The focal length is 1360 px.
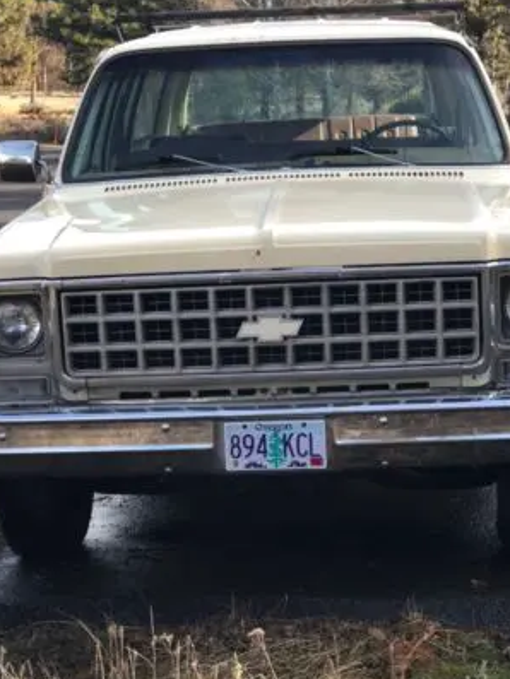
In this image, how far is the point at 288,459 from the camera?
436 cm

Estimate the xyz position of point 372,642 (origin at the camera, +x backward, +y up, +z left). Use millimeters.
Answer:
(-4292, -947, -367)

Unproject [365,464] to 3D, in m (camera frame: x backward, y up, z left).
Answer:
(-4.36, -0.40, -0.35)

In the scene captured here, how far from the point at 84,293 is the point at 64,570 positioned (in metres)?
1.39

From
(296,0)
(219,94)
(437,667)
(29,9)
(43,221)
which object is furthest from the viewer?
(29,9)

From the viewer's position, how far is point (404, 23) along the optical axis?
638 cm

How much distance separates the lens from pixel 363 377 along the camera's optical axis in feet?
14.4

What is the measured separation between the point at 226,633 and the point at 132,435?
2.33 ft

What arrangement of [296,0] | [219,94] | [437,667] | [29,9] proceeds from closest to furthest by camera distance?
[437,667] < [219,94] < [296,0] < [29,9]

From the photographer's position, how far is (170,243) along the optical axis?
4348 mm

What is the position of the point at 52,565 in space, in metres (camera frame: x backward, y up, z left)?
(-5.34, -0.88, 0.79)

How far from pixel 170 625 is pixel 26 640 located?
0.48 m

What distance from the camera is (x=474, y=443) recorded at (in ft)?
14.2

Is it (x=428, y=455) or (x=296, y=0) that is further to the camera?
(x=296, y=0)

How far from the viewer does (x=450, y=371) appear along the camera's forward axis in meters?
4.36

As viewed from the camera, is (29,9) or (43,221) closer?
(43,221)

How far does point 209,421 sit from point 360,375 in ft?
1.66

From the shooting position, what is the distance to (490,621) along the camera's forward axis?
4554mm

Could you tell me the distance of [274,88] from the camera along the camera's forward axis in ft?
19.2

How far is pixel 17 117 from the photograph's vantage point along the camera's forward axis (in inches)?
2553

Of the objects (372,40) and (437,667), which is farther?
(372,40)

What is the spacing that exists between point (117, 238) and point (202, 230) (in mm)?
281

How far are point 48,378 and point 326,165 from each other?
1702 millimetres
